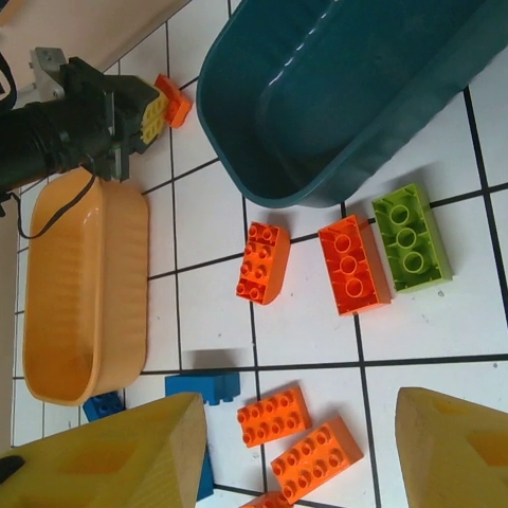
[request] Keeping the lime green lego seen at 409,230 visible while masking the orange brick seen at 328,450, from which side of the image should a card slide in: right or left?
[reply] left
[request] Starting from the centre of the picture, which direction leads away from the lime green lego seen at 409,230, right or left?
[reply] left
